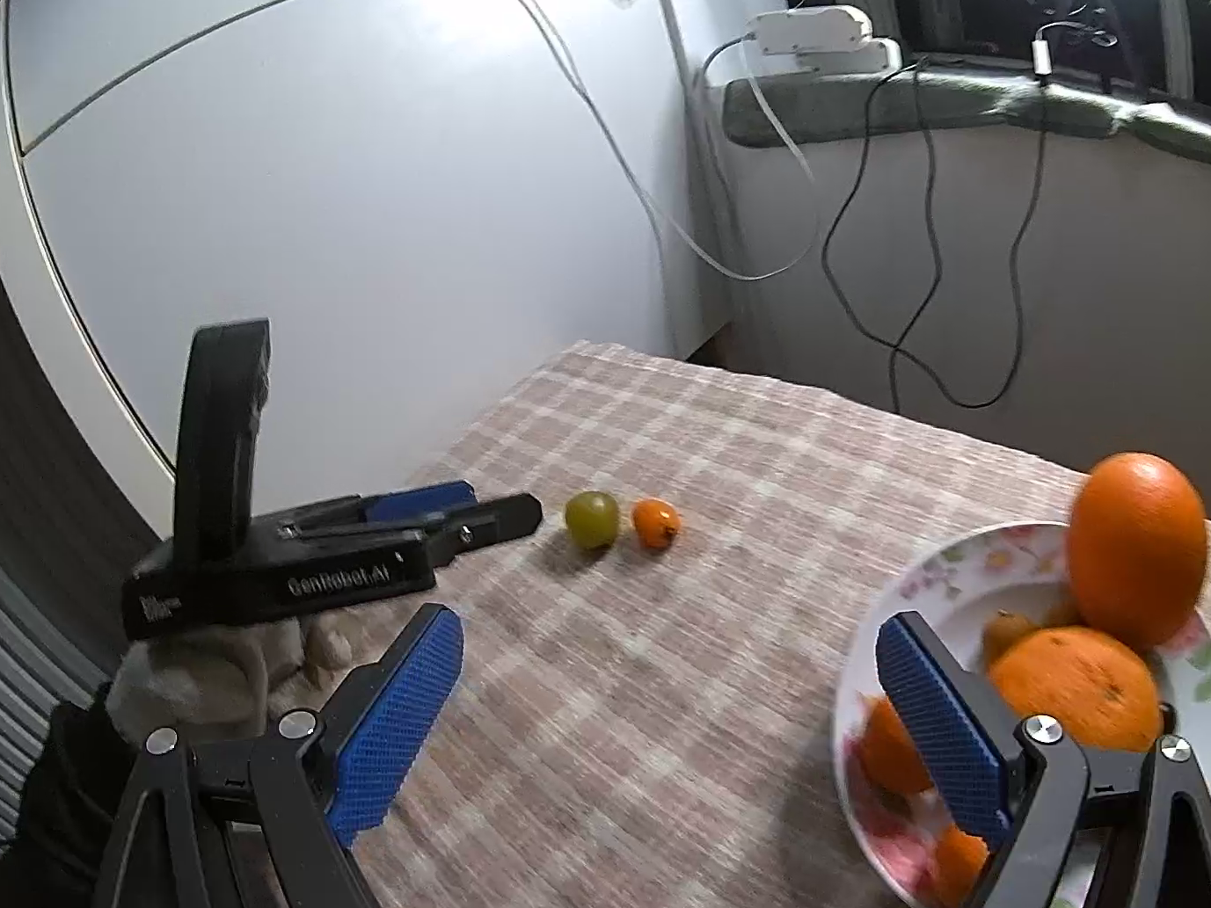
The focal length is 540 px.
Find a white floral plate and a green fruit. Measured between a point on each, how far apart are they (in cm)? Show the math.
White floral plate: pixel (996, 569), depth ≈ 20.5 cm
Green fruit: pixel (591, 517), depth ≈ 29.2 cm
Gap in the image plane ≈ 18.7 cm
Depth gap = 29.2 − 20.5 = 8.7 cm
Distance = √(gap in the image plane² + depth gap²) = √(18.7² + 8.7²) = 20.6 cm
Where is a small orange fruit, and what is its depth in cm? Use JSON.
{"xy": [889, 755], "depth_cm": 14.2}
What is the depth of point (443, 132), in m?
0.348
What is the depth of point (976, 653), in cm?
19.5
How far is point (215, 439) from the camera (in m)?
0.131
